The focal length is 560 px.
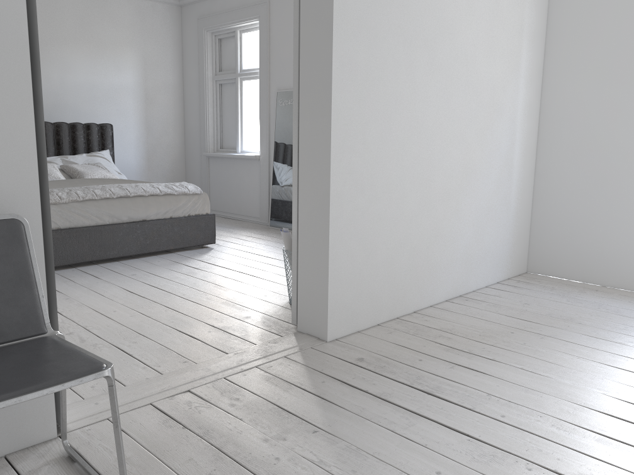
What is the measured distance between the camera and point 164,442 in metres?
1.90

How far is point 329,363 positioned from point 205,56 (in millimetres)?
5627

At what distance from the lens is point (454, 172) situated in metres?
3.50

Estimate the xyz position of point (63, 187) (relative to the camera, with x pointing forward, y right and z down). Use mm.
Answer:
(4943, -2240, -440)

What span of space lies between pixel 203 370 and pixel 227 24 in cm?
537

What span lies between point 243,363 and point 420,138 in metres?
1.61

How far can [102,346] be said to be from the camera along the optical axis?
276 centimetres

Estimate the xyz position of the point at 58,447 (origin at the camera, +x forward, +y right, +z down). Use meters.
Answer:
(1.87, -0.86, 0.70)

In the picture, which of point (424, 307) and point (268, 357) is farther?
point (424, 307)

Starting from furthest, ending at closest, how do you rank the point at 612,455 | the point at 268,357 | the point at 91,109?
the point at 91,109 → the point at 268,357 → the point at 612,455

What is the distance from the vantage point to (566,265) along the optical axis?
4222mm

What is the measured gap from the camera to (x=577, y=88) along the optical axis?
402 cm

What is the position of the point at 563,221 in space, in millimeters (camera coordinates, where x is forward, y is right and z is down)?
(4200, 1857, -123)

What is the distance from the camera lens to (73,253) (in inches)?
171

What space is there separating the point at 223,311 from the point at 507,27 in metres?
2.63

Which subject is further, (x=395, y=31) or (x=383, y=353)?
(x=395, y=31)

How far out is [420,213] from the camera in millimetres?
3295

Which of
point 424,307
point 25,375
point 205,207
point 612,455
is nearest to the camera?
point 25,375

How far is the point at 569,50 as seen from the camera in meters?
4.03

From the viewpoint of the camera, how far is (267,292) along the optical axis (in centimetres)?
377

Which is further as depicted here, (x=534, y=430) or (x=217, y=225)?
(x=217, y=225)

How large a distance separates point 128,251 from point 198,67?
3.52 meters

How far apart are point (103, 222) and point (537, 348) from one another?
3351mm
